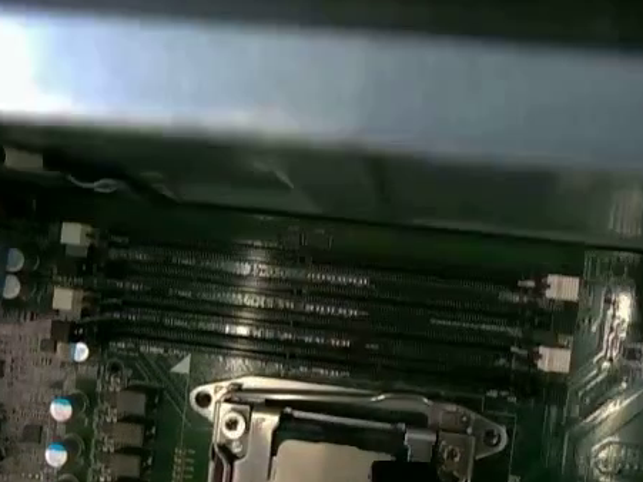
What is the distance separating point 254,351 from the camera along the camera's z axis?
18.6 centimetres

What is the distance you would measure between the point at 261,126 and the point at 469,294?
0.150m

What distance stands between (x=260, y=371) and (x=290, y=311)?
0.022 metres

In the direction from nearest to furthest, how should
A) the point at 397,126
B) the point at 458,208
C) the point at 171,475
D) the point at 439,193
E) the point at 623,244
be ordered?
the point at 397,126, the point at 439,193, the point at 458,208, the point at 623,244, the point at 171,475

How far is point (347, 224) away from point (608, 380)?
0.316 ft

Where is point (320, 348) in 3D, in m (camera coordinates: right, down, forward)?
(0.000, 0.035, 0.182)

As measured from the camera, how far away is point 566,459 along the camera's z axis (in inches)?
6.66

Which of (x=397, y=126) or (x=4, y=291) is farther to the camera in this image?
(x=4, y=291)

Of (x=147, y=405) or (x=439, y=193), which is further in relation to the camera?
(x=147, y=405)

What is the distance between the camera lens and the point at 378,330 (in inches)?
7.06

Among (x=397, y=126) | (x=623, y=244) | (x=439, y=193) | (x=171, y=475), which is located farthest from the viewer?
(x=171, y=475)

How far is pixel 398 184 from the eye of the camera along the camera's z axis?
10.5 cm

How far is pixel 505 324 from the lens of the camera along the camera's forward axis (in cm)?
17.2

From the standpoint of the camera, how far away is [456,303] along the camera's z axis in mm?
175

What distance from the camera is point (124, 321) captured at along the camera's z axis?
0.192 meters

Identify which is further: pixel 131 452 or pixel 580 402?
pixel 131 452

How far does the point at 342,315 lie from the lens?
181 mm

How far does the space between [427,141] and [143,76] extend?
1.8 centimetres

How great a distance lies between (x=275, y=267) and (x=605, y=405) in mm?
114

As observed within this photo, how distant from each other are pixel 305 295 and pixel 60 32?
151 millimetres

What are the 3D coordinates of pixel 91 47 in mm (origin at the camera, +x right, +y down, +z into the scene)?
(-14, -12, 37)

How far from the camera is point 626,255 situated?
17.0 centimetres

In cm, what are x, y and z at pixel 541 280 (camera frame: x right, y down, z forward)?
(6.5, 1.1, 16.1)
